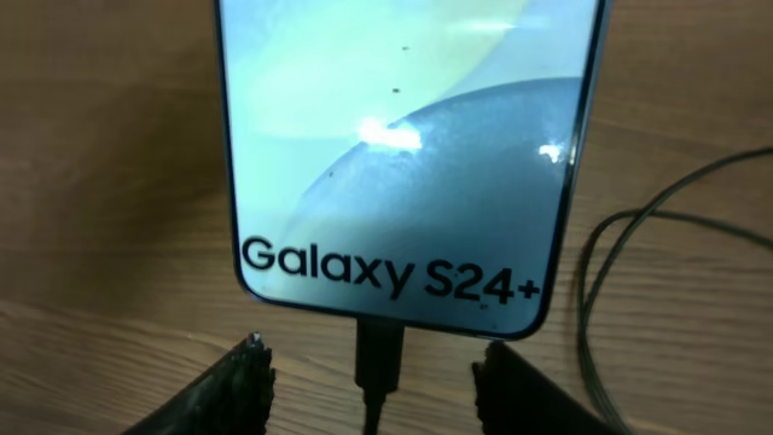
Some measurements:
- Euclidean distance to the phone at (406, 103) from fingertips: 6.0 centimeters.
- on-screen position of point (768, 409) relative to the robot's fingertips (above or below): Below.
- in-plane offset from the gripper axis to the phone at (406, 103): Right by 0.5 centimeters, up by 6.0 centimeters.
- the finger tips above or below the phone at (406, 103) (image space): Below.
